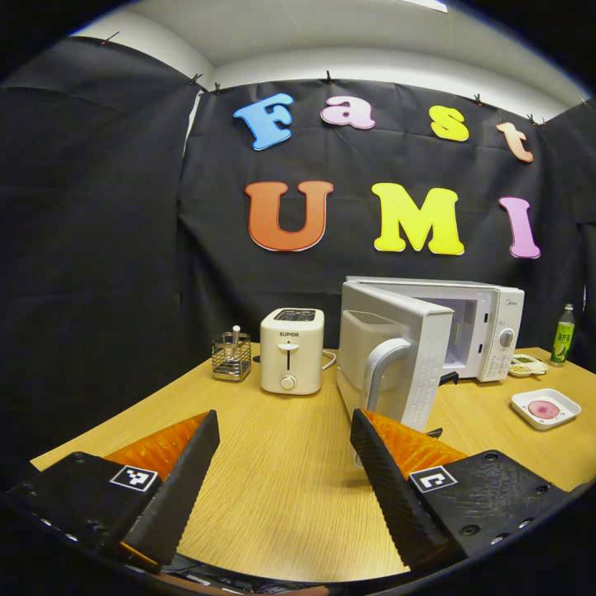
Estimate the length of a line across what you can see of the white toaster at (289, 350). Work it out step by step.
Actual size: about 12.0 cm
Edges: (261, 349), (322, 352)
Size in pixels = sqrt((322 - 261)^2 + (352 - 349)^2) = 61 px
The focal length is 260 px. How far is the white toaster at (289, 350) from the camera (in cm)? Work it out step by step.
Depth = focal length * actual size / size in pixels = 260 * 12.0 / 61 = 51.1 cm
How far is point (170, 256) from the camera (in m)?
0.889
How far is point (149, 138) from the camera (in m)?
0.700
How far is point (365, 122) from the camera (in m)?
0.855
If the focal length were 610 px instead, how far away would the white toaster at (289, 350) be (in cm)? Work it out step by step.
Depth = focal length * actual size / size in pixels = 610 * 12.0 / 61 = 120.0 cm
